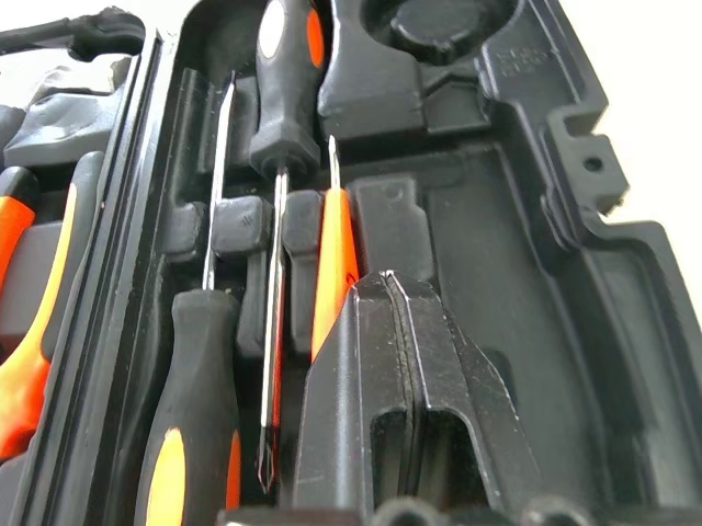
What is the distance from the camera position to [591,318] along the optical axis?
11.1 cm

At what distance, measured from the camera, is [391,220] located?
127mm

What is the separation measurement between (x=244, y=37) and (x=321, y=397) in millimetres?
178

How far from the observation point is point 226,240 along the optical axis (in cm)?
13.7

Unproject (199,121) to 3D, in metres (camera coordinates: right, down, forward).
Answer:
(-0.060, -0.056, 0.170)

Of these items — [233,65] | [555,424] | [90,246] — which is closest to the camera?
[555,424]

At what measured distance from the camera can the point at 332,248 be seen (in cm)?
12.3

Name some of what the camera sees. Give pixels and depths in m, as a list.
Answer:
- slim orange tester (335, 258): 0.121 m

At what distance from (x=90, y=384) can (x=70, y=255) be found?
46mm

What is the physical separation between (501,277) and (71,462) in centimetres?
12.8

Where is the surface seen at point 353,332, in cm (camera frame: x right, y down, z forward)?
(0.0, 1.1, 6.9)

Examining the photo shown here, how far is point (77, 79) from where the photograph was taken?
0.184m

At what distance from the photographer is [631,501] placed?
0.313ft

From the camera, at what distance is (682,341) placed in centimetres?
9.5

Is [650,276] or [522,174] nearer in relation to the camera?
[650,276]

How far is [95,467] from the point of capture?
0.109 meters

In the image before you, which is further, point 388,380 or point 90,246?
point 90,246

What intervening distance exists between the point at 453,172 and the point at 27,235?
0.157 metres
